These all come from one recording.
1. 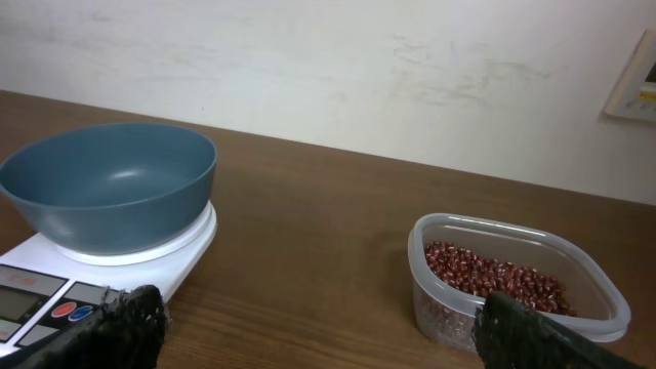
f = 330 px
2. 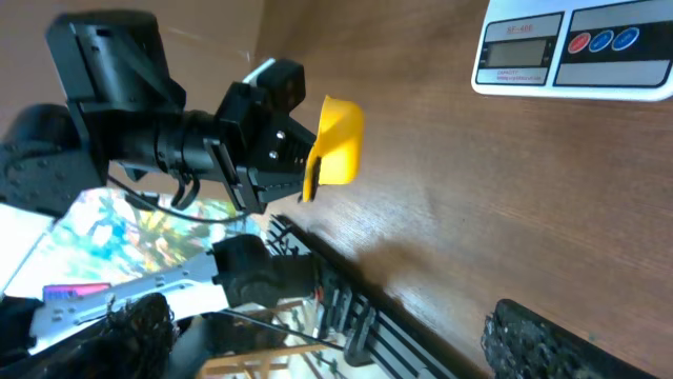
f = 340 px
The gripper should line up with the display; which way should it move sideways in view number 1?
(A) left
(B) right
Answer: (A)
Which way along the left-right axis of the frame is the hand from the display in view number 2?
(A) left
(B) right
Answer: (A)
